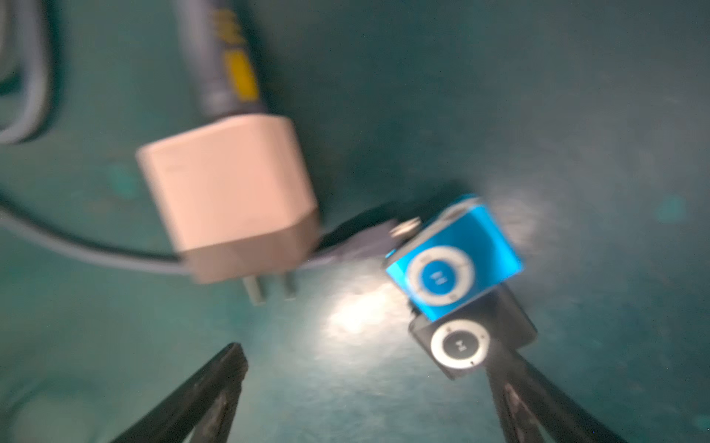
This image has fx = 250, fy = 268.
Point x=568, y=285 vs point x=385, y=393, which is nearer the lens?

Point x=568, y=285, it seems.

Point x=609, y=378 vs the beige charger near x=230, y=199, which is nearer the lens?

The beige charger near x=230, y=199, it seems.

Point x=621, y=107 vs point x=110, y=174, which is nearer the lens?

Point x=621, y=107, it seems.

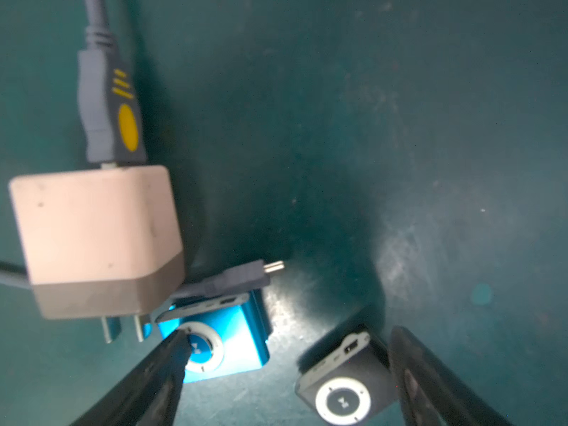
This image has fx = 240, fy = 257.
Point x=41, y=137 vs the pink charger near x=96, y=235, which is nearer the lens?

The pink charger near x=96, y=235, it seems.

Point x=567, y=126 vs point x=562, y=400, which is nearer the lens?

Point x=567, y=126, it seems.

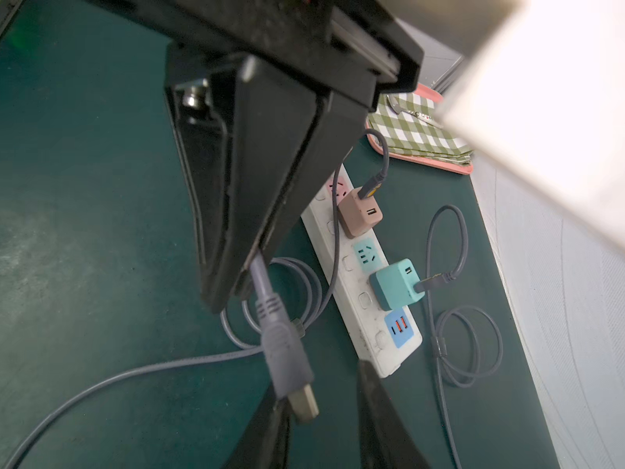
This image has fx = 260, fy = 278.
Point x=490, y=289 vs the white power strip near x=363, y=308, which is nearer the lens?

The white power strip near x=363, y=308, it seems.

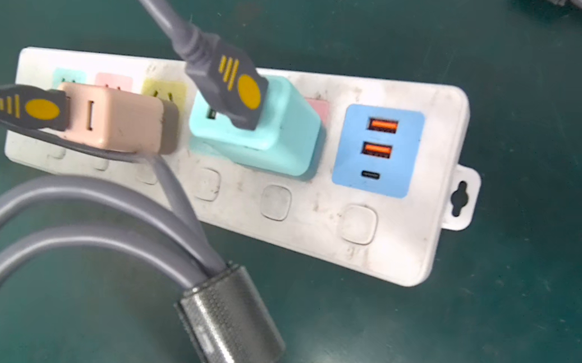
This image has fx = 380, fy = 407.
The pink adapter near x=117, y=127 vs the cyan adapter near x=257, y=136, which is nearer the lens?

The cyan adapter, it seems.

